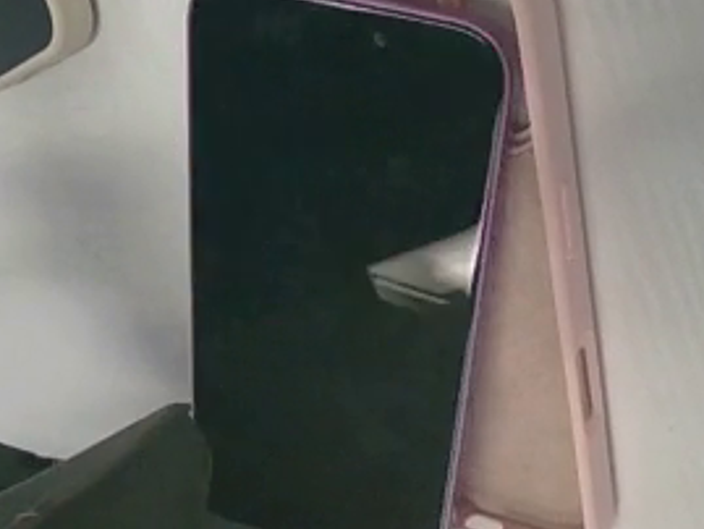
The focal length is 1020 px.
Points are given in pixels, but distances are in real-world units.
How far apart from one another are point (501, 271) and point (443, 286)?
0.017 metres

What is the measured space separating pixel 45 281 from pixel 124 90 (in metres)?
0.109

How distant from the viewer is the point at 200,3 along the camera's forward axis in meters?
0.230

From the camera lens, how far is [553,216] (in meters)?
0.211

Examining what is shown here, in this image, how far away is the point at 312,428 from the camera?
0.264 meters

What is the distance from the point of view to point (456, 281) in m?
0.220

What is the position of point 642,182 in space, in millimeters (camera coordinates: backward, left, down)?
(-195, -57, -16)

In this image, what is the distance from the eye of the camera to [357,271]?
23.4 centimetres

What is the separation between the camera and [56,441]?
0.441 m

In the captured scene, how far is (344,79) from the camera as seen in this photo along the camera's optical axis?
0.704 feet

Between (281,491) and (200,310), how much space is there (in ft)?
0.177

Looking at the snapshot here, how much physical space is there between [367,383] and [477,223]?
5.7 centimetres

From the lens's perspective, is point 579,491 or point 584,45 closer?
point 584,45

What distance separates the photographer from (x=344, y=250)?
0.234 meters

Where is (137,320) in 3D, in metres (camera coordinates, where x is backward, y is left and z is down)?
(-0.352, 0.069, 0.019)

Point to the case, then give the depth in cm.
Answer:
[553,231], 21.2 cm

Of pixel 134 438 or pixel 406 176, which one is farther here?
pixel 406 176
